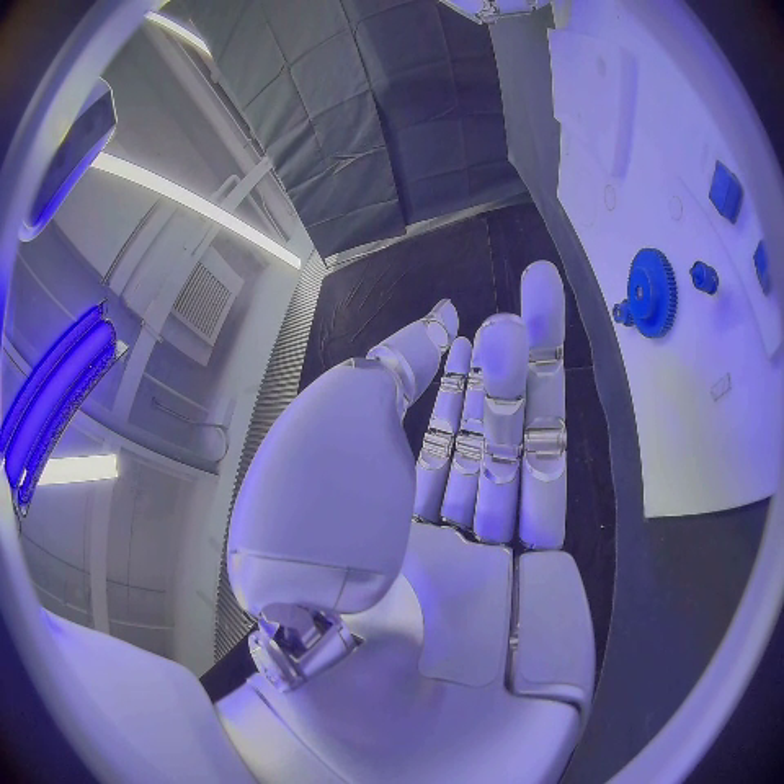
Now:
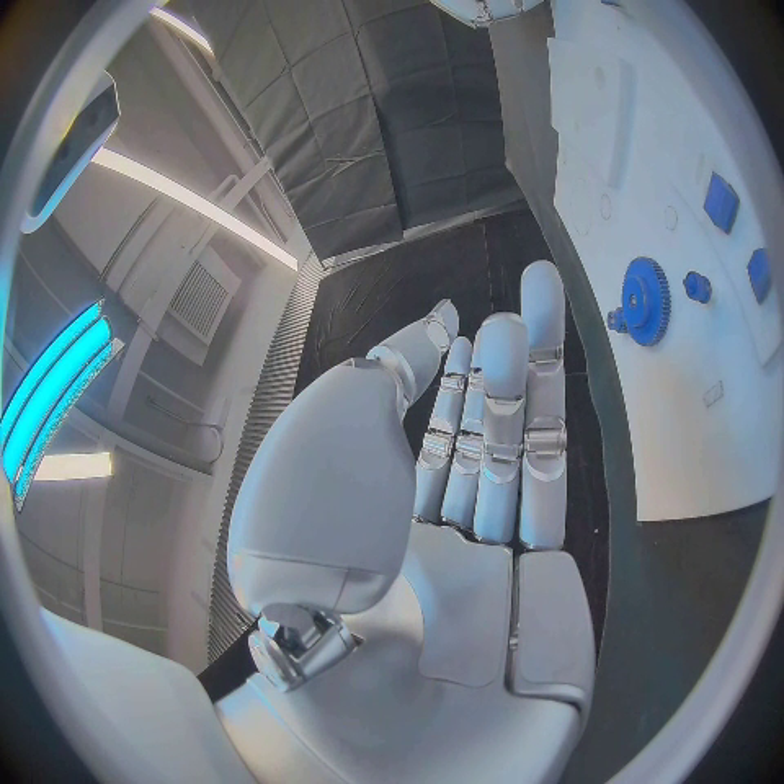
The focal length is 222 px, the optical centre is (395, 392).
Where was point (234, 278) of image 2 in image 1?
[237, 278]
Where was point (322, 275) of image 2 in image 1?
[324, 273]
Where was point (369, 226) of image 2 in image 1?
[372, 222]
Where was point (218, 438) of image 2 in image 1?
[223, 438]
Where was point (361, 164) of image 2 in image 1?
[362, 160]
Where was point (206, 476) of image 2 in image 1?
[212, 475]
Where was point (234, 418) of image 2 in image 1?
[239, 418]
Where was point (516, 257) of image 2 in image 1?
[520, 251]
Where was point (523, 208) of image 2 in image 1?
[526, 201]
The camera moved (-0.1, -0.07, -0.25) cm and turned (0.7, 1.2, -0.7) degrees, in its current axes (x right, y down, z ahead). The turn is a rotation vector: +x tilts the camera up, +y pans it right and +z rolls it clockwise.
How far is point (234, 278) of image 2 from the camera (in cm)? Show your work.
In image 1: (237, 278)
Lens distortion: too large to triangulate
Depth by eye ≈ 161.0 cm
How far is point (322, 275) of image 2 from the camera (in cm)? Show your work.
In image 1: (324, 273)
Lens distortion: too large to triangulate
Depth by eye ≈ 144.9 cm
